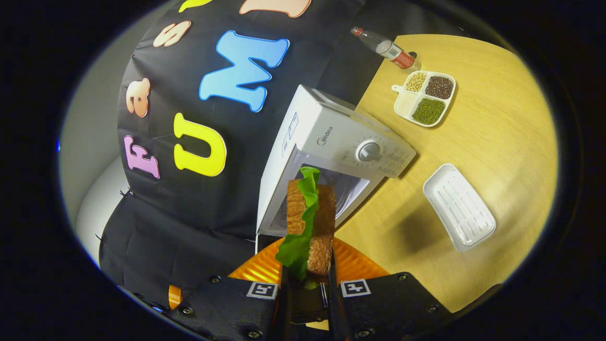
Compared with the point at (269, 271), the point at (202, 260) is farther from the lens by seventy-six centimetres.
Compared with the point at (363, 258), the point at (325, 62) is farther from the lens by thirty-nine centimetres.
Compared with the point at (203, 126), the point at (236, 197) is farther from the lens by twenty-six centimetres.
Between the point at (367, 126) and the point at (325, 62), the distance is forty-five centimetres.
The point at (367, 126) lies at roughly twenty-three centimetres from the camera.
